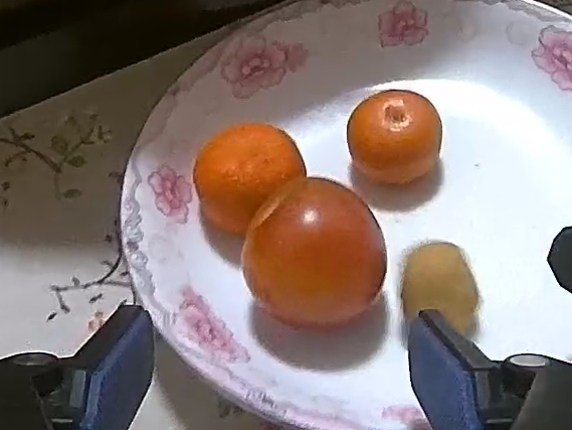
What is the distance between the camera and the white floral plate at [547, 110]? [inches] 10.2 inches.
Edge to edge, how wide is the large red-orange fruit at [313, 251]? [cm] 4.0 centimeters.
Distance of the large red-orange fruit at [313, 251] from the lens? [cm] 19.7 centimeters.
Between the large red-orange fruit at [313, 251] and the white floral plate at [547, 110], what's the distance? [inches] 4.5 inches.
